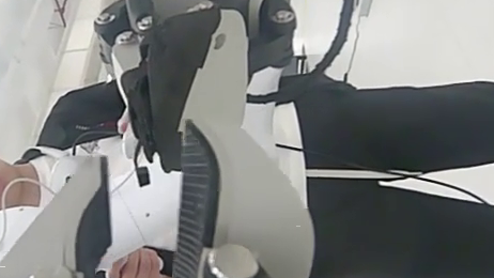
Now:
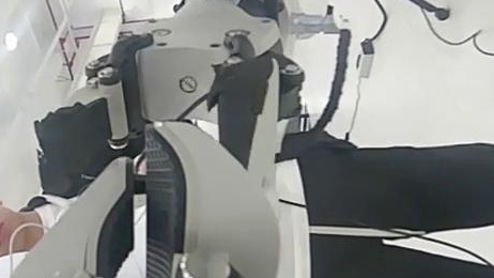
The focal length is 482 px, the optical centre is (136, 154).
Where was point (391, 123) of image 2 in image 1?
[391, 60]
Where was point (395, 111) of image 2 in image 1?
[395, 48]
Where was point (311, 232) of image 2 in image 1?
[308, 176]
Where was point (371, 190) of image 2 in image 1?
[369, 133]
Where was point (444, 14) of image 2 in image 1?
out of view
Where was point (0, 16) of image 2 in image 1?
out of view
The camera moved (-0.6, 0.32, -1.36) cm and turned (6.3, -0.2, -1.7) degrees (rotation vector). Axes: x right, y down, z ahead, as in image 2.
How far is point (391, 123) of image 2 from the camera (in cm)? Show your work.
In image 1: (391, 60)
Lens distortion: small
With the camera's turn undone = (391, 60) rotated by (-6.3, 0.2, 1.7) degrees = (391, 121)
Parallax in y = 121 - 123 = -2 px, too small to triangulate
Estimated depth ≈ 287.1 cm
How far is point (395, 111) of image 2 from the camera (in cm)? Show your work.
In image 1: (395, 48)
Lens distortion: small
With the camera's turn undone = (395, 48) rotated by (-6.3, 0.2, 1.7) degrees = (395, 110)
Parallax in y = 110 - 111 = -1 px, too small to triangulate
Estimated depth ≈ 281.2 cm
